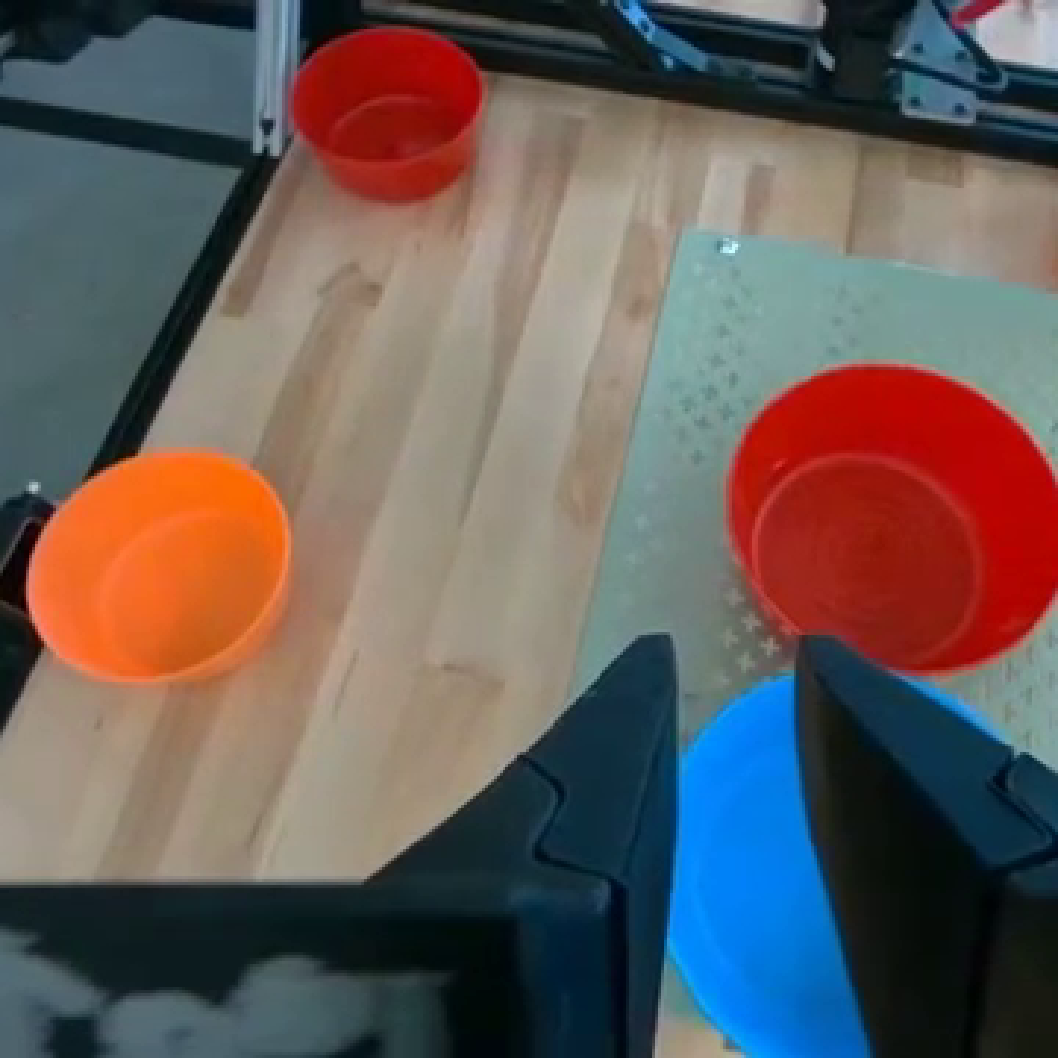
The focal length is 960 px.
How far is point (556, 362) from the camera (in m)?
0.563
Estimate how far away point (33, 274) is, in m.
1.549
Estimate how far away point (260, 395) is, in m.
0.543
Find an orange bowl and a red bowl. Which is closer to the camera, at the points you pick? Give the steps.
Orange bowl: at (163, 548), depth: about 49.4 cm
Red bowl: at (386, 89), depth: about 62.7 cm
Depths: 49.4 < 62.7
Closer to the camera: orange bowl
